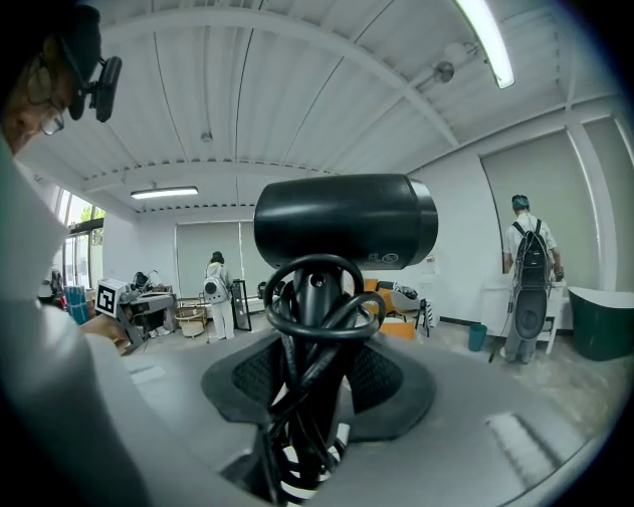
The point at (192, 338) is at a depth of 228.4 cm.
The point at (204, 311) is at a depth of 289.9 cm.
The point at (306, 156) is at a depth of 210.4 cm.
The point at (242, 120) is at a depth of 127.1 cm.
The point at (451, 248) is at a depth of 191.9 cm.
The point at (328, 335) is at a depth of 6.7 cm.
